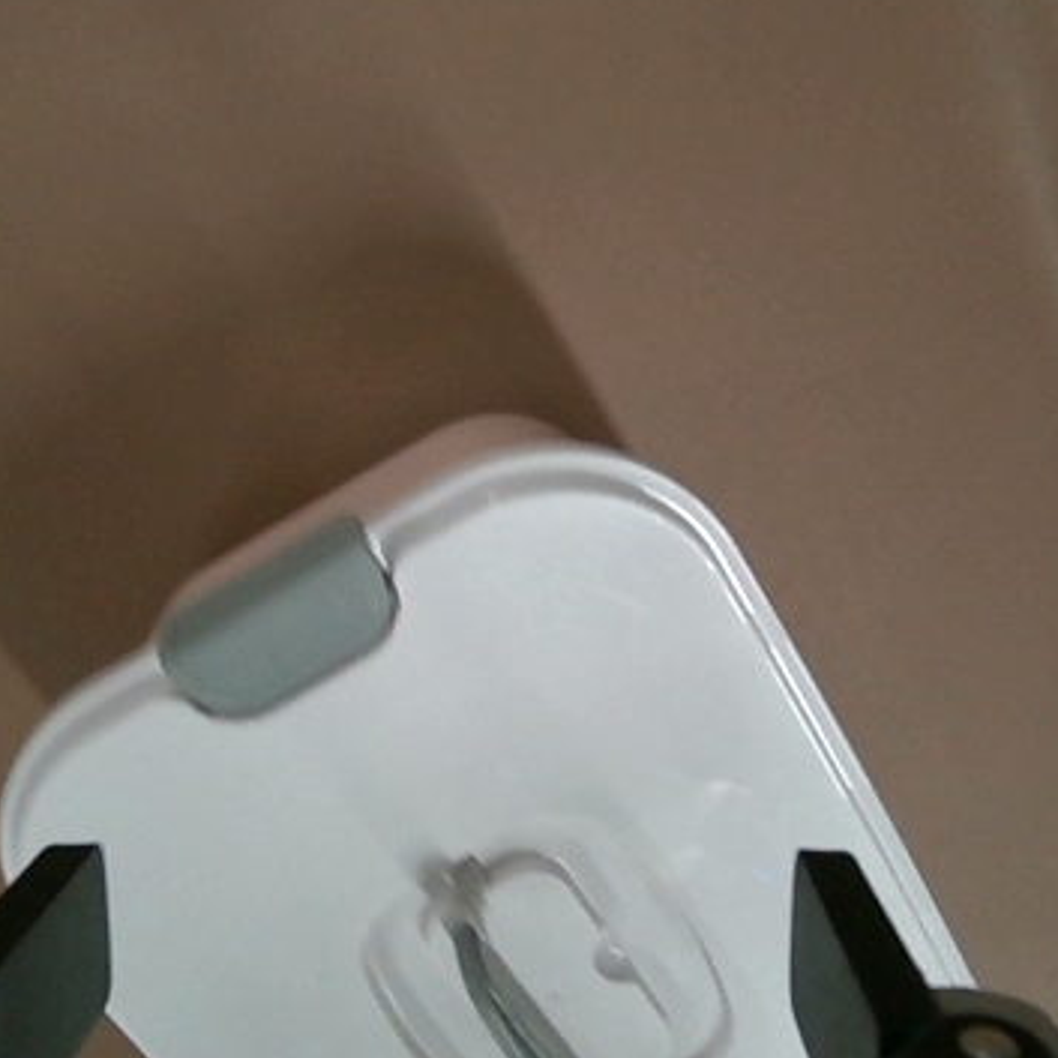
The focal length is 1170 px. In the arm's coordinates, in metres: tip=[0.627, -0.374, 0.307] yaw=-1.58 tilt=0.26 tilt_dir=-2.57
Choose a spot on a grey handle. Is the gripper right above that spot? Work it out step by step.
Grey handle: at (534, 1047)
Going straight down, the gripper lands at: (398, 533)
Error right in the image ~ 0.030 m
Error up in the image ~ -0.162 m
Image right, in the arm's axes = (cos(yaw), sin(yaw)) = (cos(-1.58), sin(-1.58)) = (-0.009, -1.000)
Image up, in the arm's axes = (-sin(yaw), cos(yaw)) = (1.000, -0.009)
Move = error right * image right + error up * image up = 0.030 * (-0.009, -1.000) + (-0.162) * (1.000, -0.009) = (-0.162, -0.029) m
Target = tip + move = (0.627, -0.374) + (-0.162, -0.029) = (0.465, -0.403) m
Length of the move = sqrt((-0.162)**2 + (-0.029)**2) = 0.165 m
Lined up (within 0.02 m)? 0.165 >= 0.02, so no
